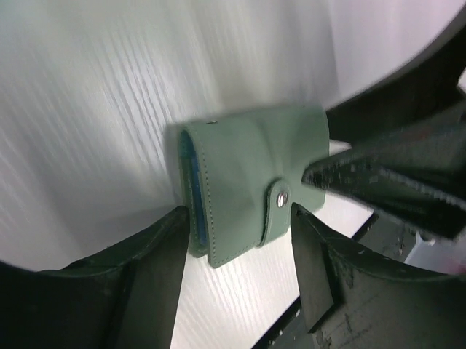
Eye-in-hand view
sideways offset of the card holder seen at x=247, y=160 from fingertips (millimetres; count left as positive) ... -5
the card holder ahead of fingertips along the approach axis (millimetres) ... 23
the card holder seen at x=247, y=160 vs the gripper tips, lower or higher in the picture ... higher
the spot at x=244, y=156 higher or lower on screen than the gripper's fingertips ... higher
